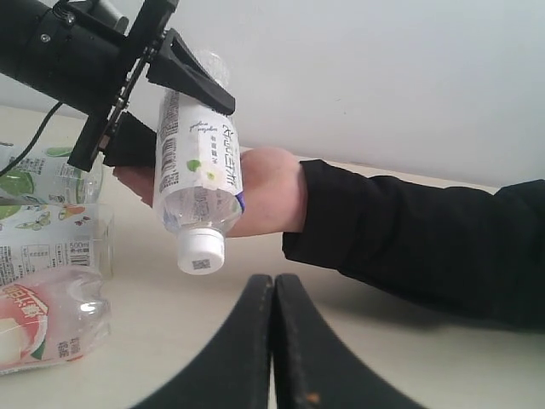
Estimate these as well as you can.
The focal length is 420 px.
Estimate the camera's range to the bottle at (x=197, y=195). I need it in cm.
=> Looks like 24.9 centimetres.
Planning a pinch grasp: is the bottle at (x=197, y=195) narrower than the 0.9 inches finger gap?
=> No.
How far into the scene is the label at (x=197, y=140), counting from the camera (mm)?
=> 275 millimetres from the camera.
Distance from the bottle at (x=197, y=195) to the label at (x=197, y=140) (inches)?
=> Roughly 1.7 inches in a straight line.
